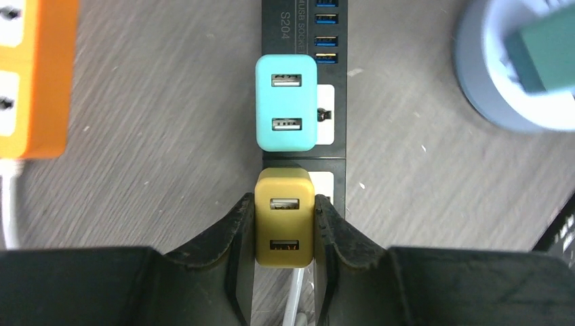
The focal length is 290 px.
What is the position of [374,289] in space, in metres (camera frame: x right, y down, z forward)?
(0.013, 0.019, 0.044)

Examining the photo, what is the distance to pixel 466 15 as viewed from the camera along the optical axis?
188 millimetres

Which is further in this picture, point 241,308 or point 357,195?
point 357,195

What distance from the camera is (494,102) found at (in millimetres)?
178

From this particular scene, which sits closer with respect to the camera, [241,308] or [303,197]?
[241,308]

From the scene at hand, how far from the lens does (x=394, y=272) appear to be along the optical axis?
36 millimetres

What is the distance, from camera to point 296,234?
0.12 m

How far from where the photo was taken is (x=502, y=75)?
0.553 feet

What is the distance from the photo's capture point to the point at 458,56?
190mm

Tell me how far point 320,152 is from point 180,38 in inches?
4.68

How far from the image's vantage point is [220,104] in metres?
0.19

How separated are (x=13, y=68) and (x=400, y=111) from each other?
23.1 centimetres

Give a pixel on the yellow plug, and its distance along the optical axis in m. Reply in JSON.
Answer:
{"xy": [285, 231], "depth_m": 0.124}

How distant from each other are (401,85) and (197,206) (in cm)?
16.0

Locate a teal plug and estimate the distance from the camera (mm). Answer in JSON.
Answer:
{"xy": [286, 112], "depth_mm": 121}

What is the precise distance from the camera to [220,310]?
63 millimetres

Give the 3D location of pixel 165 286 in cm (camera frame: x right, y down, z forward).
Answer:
(-1.7, 1.7, 4.1)

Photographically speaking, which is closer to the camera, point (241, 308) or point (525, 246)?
point (241, 308)

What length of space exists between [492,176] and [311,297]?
0.15 metres
